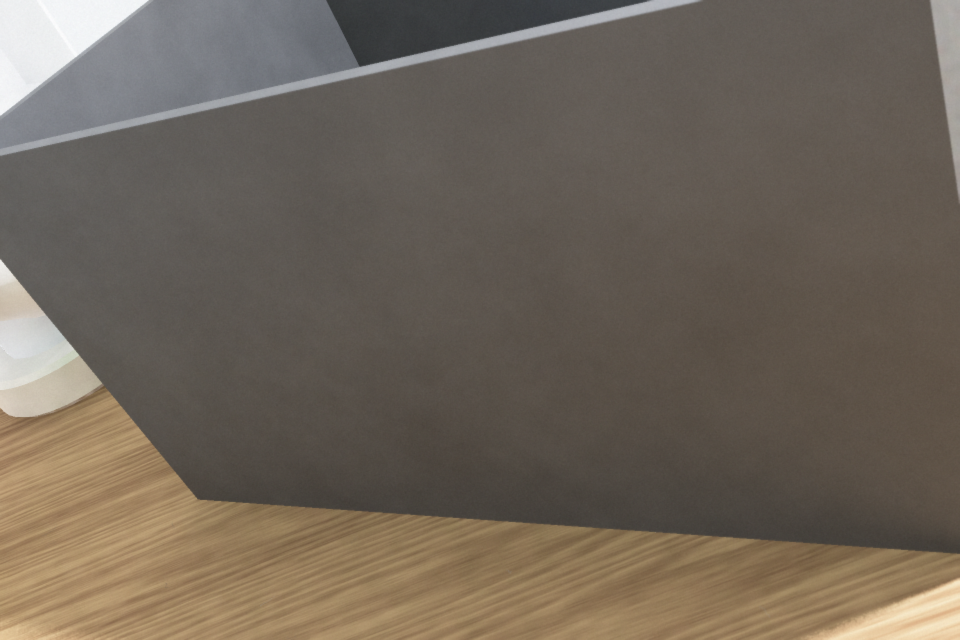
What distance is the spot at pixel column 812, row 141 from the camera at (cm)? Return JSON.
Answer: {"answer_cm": 26.5}
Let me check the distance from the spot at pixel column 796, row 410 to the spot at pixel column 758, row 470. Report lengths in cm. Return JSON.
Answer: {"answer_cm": 3.7}
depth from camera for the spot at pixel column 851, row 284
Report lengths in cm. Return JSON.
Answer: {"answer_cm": 29.2}
